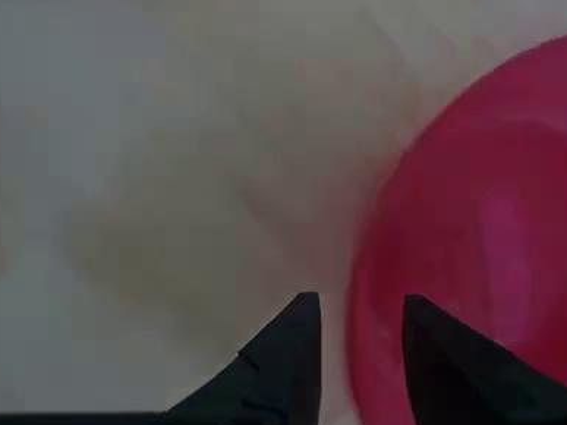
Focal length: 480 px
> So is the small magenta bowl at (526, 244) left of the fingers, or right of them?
Pretty sure it's right.
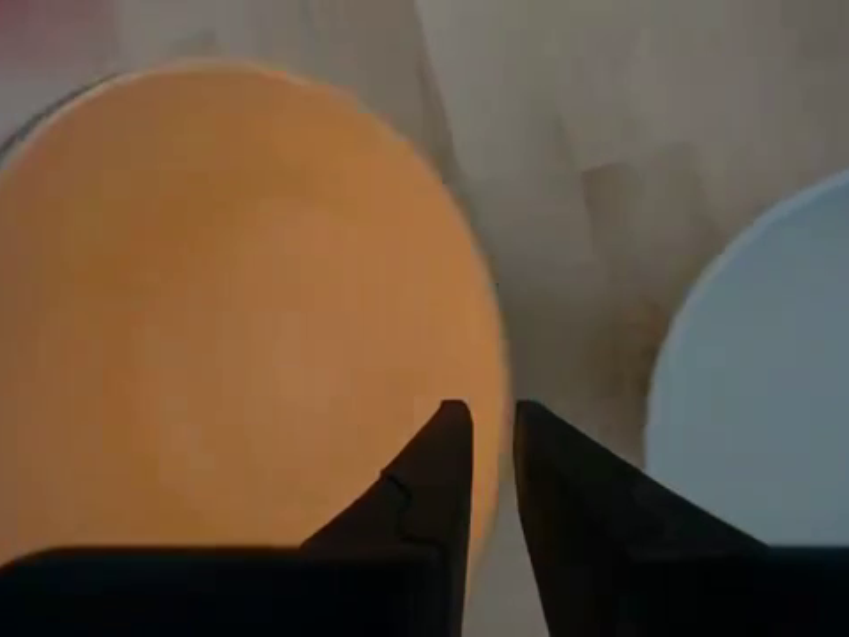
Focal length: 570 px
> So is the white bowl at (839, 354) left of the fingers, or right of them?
Pretty sure it's right.
